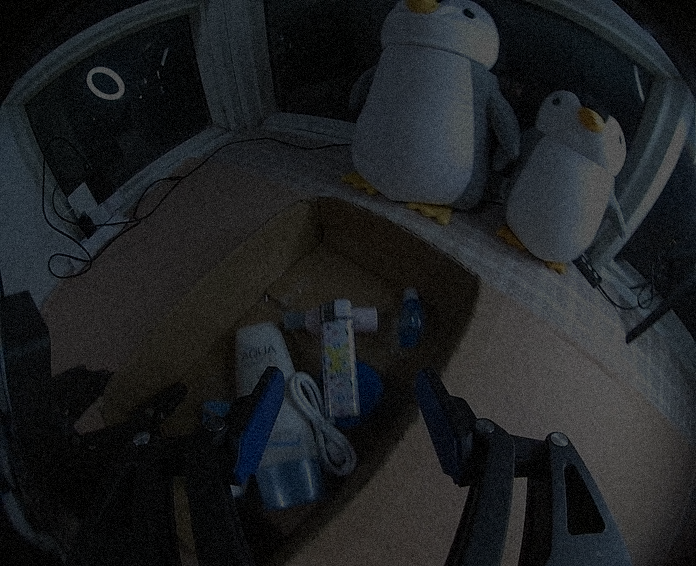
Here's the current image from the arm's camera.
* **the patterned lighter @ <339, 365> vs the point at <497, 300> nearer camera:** patterned lighter @ <339, 365>
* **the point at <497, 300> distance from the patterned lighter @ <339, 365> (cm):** 17.3
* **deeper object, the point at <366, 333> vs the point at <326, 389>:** point at <366, 333>
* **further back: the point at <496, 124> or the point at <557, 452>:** point at <496, 124>
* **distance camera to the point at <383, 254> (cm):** 23.4
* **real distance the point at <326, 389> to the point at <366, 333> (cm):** 5.6
